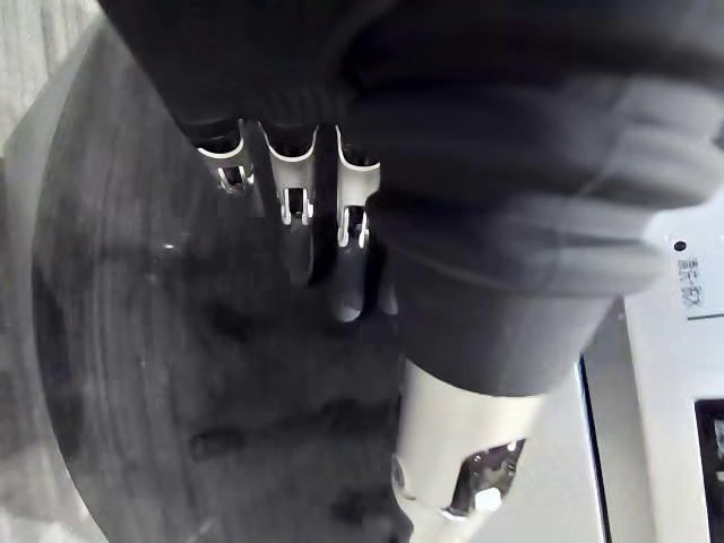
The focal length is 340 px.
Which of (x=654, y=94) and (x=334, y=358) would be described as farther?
(x=334, y=358)

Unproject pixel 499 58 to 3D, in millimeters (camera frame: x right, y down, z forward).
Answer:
(15, -26, 40)

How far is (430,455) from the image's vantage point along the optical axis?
78 mm

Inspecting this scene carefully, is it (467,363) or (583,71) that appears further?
(467,363)

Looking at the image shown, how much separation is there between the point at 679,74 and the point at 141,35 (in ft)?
0.244

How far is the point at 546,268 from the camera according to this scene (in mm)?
52

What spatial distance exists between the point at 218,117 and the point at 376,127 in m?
0.042

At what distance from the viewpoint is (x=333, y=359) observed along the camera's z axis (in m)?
0.183

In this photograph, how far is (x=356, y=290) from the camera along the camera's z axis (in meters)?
0.157

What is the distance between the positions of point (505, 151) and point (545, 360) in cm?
3.9

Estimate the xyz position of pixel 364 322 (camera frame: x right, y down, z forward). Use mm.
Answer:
(-3, 20, 165)

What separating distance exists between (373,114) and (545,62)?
3.4cm

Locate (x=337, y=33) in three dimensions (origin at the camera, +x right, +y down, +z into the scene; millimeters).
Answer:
(-5, -33, 46)

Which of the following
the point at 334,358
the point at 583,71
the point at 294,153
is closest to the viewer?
the point at 583,71

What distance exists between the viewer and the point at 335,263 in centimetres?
15.5

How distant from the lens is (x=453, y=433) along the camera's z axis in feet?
0.241

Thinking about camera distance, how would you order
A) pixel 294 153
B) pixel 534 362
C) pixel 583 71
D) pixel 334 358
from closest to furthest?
pixel 583 71
pixel 534 362
pixel 294 153
pixel 334 358

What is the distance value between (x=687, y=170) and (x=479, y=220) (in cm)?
2.7

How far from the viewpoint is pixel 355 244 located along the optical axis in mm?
150

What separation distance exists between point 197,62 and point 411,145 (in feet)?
0.128

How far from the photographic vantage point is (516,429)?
6.9 cm

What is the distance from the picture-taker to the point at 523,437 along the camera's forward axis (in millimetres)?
72

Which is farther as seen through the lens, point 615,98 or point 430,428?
point 430,428
